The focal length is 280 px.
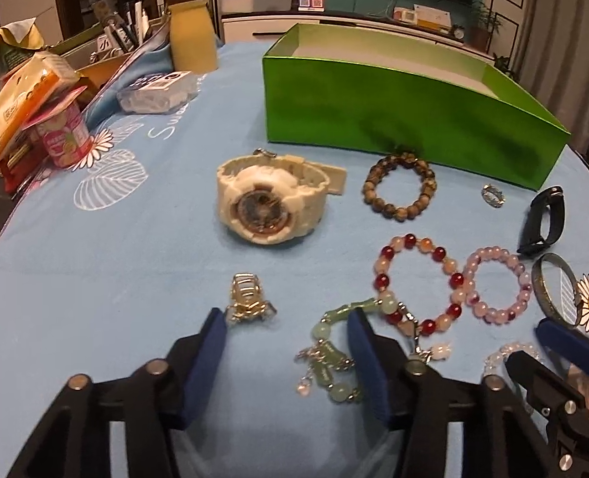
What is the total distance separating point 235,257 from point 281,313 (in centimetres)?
4.1

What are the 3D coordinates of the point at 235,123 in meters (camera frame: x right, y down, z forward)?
(-0.055, -0.109, 0.243)

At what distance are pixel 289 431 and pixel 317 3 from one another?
2.015 meters

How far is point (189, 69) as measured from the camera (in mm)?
342

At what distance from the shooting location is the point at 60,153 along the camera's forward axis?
20.0cm

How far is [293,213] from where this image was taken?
0.135 metres

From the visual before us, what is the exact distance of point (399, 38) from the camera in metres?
0.281

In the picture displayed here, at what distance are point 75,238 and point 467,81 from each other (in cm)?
49.0

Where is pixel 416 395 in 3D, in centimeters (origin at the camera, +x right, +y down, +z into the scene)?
(3.6, 4.5, 6.6)

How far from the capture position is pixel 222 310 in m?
0.130

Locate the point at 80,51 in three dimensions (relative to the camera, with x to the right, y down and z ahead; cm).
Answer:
(-35.0, -31.5, 28.0)

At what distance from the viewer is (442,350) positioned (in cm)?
11.6

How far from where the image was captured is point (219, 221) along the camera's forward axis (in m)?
0.166

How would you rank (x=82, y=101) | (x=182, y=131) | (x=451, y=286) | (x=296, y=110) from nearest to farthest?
(x=451, y=286) → (x=296, y=110) → (x=182, y=131) → (x=82, y=101)

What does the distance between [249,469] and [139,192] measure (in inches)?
7.41

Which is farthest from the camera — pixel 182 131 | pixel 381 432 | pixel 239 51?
pixel 239 51

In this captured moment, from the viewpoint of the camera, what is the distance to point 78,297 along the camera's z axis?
0.417 ft

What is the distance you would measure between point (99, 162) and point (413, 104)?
0.274m

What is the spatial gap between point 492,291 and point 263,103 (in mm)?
268

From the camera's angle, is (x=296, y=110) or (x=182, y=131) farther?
(x=182, y=131)

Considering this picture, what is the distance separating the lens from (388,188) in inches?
7.44

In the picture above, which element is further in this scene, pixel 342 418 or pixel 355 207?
pixel 355 207

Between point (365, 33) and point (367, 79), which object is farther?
point (365, 33)
